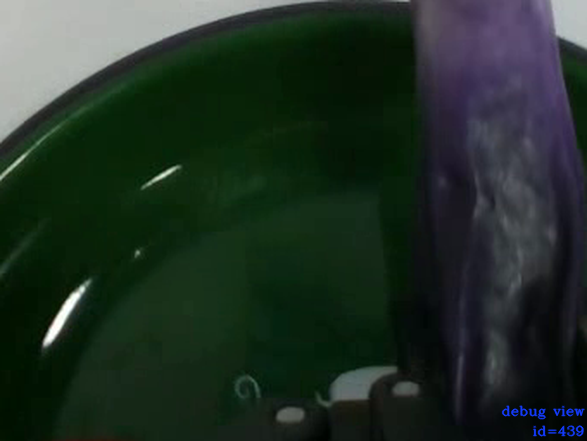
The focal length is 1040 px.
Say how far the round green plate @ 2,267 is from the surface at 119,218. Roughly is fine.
3 centimeters
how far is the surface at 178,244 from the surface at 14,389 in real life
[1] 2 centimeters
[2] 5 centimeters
2
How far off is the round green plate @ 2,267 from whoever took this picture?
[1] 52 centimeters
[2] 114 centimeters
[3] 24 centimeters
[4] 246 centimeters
3
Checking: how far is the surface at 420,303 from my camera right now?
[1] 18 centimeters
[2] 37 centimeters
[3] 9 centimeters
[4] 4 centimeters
1
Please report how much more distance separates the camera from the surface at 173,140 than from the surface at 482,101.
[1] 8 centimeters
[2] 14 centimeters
1
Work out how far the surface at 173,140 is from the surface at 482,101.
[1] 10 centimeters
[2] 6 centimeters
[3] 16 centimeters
1
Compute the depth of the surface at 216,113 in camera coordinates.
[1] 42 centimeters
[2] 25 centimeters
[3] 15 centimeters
2
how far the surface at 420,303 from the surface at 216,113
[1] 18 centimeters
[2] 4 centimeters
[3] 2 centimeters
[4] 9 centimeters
4
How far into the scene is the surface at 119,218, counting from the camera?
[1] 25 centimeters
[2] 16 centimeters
1
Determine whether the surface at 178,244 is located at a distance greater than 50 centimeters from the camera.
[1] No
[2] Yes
1
